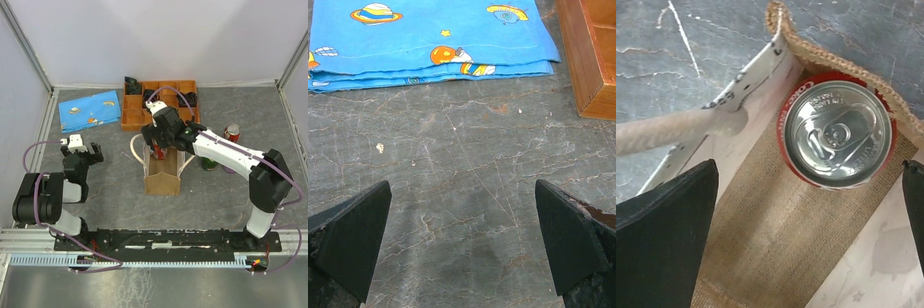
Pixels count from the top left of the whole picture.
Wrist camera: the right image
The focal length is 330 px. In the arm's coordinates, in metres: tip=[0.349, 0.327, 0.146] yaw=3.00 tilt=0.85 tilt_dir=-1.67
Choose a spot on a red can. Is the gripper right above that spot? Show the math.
Red can: at (837, 134)
Where the gripper would land: (810, 167)
Offset right in the image ≈ 0.013 m
Offset up in the image ≈ 0.017 m
Image right, in the arm's axes = (cos(yaw), sin(yaw)) = (cos(3.00), sin(3.00)) = (-0.990, 0.141)
Image up, in the arm's axes = (-sin(yaw), cos(yaw)) = (-0.141, -0.990)
Move = offset right × image right + offset up × image up = 0.013 × (-0.990, 0.141) + 0.017 × (-0.141, -0.990) = (-0.015, -0.015) m
New position = tip + move = (0.349, 0.327) + (-0.015, -0.015) = (0.334, 0.312) m
Length of the move = √((-0.015)² + (-0.015)²) = 0.021 m
Lined up (within 0.02 m)? 0.021 ≥ 0.02, so no
